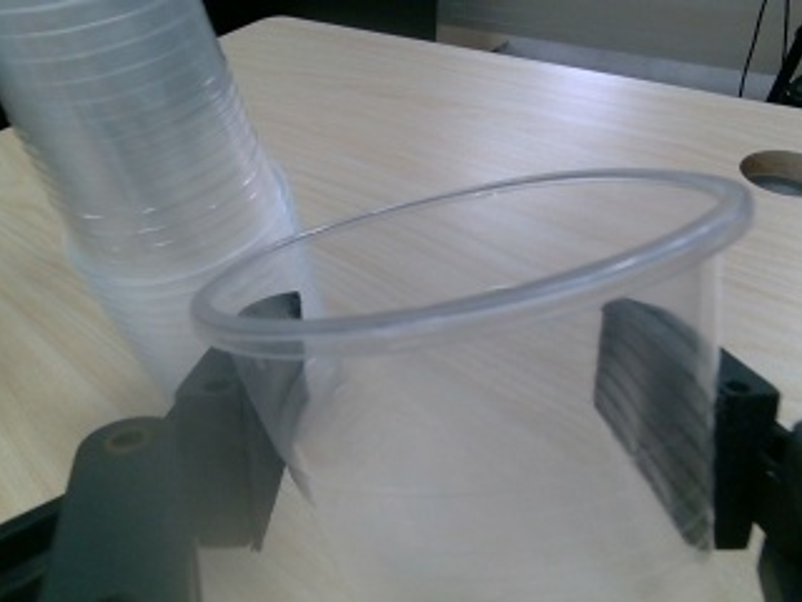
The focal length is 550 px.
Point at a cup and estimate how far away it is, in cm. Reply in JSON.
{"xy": [477, 490], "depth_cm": 6.7}
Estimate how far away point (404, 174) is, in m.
0.35
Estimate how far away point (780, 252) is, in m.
0.27
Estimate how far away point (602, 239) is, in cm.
12.9
